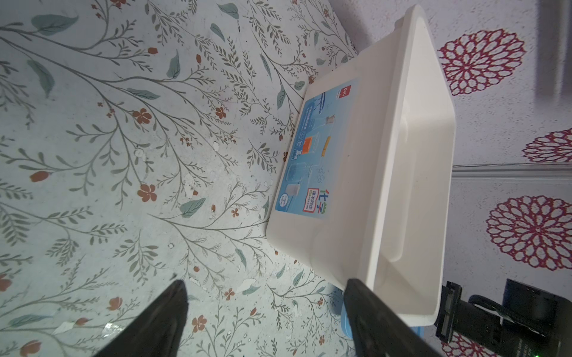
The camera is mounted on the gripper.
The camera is 25 centimeters above the table.
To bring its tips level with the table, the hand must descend 17 centimeters.
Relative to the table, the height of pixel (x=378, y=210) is 17 centimeters.
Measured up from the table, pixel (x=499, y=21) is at 22 centimeters.
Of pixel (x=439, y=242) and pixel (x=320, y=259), pixel (x=320, y=259) is lower.
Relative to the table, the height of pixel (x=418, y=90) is 14 centimeters.
